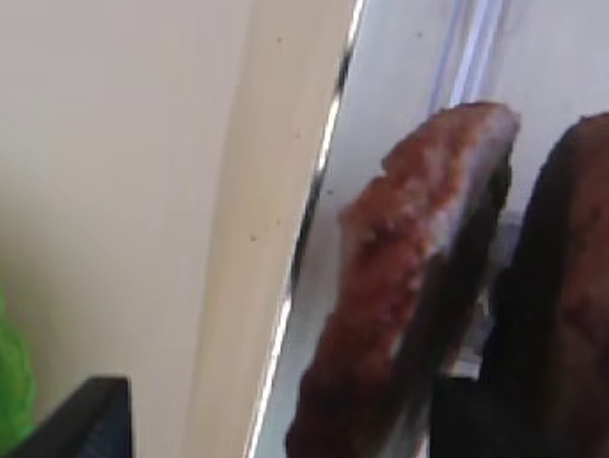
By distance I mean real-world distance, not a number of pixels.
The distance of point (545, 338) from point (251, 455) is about 118 mm.
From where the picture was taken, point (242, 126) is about 211 mm away.
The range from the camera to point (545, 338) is 125 mm.
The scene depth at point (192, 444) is 226 mm.
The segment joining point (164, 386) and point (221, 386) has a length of 15 mm.
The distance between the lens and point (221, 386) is 222 mm.
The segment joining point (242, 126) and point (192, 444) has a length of 84 mm.
